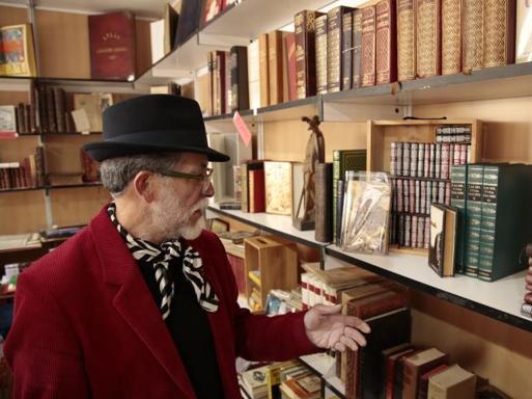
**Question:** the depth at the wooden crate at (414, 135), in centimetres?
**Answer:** 143.4 centimetres or so.

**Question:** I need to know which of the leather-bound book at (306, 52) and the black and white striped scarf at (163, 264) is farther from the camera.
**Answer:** The leather-bound book.

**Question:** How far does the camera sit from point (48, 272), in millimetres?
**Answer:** I'd say 1089 millimetres.

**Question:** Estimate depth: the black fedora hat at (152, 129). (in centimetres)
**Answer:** That's 118.3 centimetres.

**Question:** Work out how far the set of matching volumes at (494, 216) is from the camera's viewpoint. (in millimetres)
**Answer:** Somewhere near 1075 millimetres.

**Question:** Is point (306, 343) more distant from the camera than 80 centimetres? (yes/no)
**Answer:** yes

